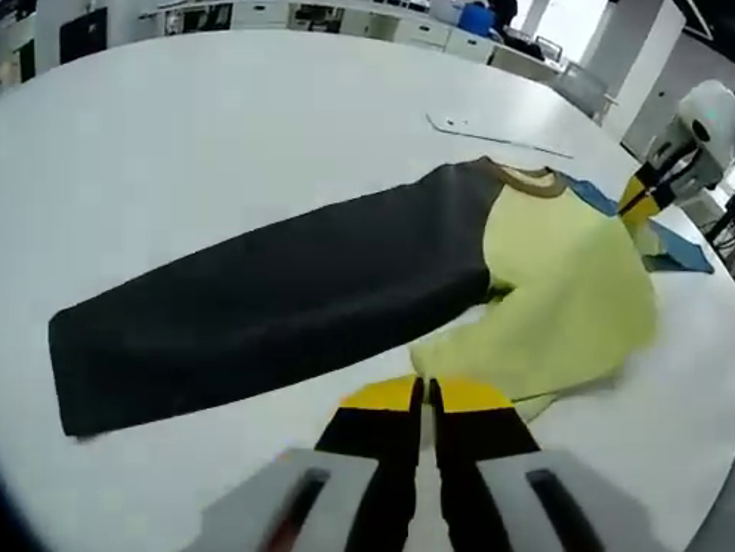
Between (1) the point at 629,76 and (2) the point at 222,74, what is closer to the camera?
(2) the point at 222,74

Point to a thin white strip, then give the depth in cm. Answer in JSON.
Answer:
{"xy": [497, 135], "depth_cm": 41.4}

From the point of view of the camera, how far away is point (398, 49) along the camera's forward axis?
685mm

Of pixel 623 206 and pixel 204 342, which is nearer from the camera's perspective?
pixel 204 342

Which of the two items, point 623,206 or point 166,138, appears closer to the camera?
point 623,206

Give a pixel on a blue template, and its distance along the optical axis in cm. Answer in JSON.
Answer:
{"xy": [675, 253], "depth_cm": 32.8}

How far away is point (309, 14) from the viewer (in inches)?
130.44

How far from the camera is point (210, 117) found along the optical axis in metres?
0.31

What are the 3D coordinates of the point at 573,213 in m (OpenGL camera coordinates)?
(0.245, 0.071, -0.310)

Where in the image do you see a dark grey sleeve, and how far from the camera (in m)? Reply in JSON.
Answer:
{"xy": [275, 307], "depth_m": 0.181}

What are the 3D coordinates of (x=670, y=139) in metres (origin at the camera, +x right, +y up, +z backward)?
(0.284, 0.125, -0.167)

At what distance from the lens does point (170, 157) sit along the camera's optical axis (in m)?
0.25

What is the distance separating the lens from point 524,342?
0.542 ft

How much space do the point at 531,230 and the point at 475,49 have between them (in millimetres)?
2358

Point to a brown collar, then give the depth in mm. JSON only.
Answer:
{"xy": [530, 176], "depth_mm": 340}

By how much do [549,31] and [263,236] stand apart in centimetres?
638.7

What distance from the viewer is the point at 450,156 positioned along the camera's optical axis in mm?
339

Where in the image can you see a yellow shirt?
(571,290)

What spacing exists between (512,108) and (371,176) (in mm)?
469

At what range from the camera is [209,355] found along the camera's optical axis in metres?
0.15

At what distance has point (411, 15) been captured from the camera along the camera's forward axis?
174.1 cm

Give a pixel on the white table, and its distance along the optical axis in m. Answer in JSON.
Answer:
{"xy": [231, 105], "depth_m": 0.332}

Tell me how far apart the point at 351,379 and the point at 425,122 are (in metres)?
0.36
